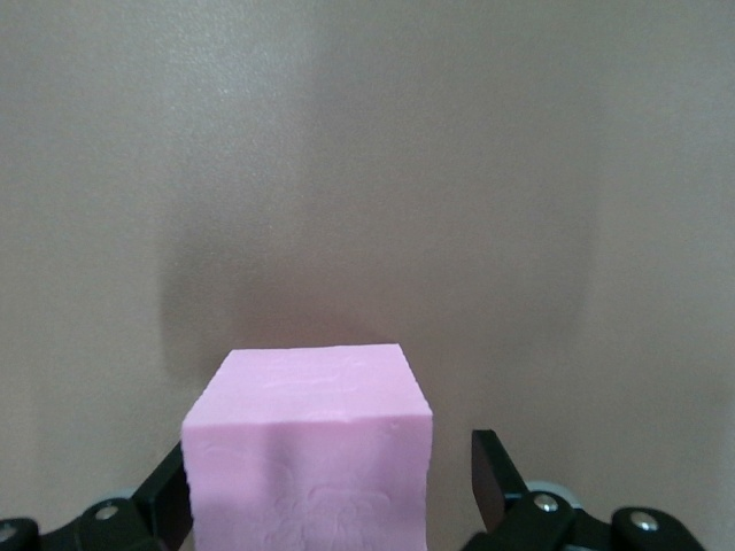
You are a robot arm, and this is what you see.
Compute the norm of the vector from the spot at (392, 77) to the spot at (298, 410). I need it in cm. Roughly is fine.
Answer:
approximately 12 cm
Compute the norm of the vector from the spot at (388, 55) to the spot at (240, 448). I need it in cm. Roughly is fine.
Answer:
approximately 13 cm
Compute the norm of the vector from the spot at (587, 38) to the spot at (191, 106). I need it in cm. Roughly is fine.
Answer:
approximately 14 cm
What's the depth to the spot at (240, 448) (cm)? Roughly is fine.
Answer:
approximately 11 cm
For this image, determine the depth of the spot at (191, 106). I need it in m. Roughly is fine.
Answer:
approximately 0.15 m
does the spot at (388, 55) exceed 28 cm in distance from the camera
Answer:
no
